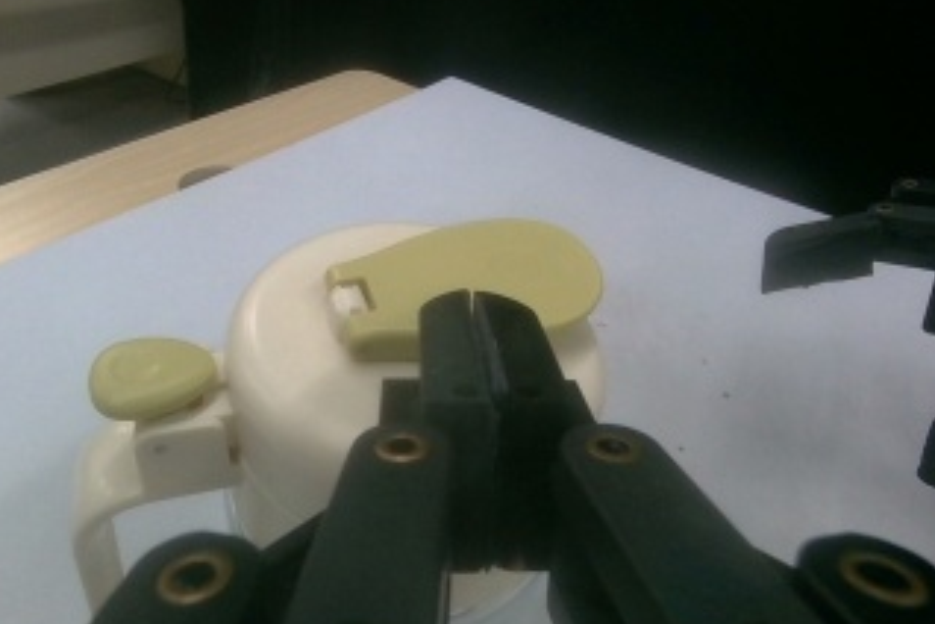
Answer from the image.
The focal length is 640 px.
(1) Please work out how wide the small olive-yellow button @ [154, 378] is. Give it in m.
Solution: Approx. 0.015 metres.
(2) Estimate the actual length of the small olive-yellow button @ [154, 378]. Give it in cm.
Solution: Approx. 2.2 centimetres.
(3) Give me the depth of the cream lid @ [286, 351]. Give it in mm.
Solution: Approx. 116 millimetres.
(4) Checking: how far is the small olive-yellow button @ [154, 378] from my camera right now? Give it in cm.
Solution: Approx. 11.1 centimetres.
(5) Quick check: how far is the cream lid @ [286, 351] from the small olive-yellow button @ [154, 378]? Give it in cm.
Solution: Approx. 2.3 centimetres.
